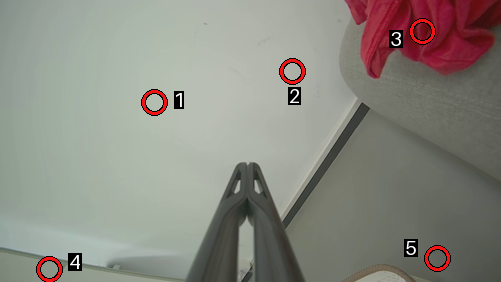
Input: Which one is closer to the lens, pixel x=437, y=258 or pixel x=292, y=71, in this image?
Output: pixel x=437, y=258
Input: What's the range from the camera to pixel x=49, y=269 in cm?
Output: 70.8
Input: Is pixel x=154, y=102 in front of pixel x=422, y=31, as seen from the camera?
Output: Nope.
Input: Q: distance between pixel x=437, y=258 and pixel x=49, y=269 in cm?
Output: 124.8
